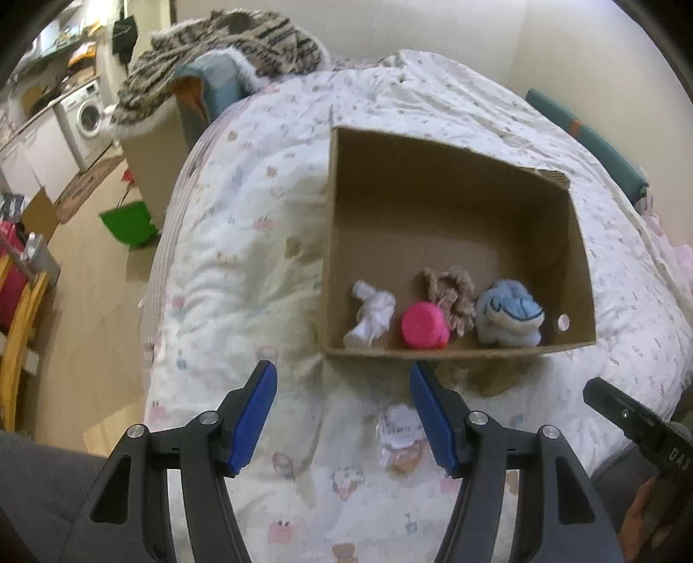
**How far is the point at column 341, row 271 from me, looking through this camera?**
10.8 inches

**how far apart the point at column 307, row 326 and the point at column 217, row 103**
17.8 inches

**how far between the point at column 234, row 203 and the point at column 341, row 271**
6.9 inches

